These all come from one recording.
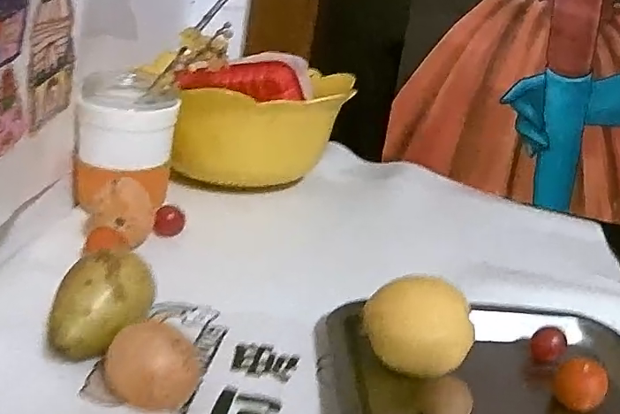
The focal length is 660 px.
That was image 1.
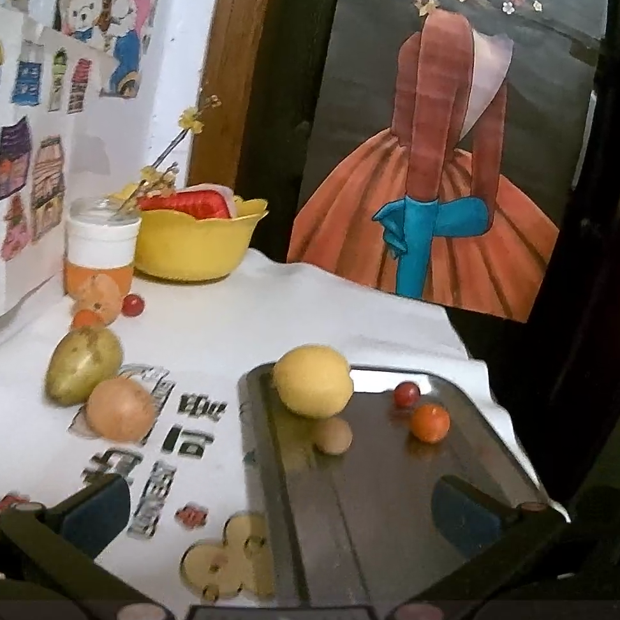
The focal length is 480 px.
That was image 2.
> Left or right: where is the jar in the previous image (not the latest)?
left
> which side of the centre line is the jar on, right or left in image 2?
left
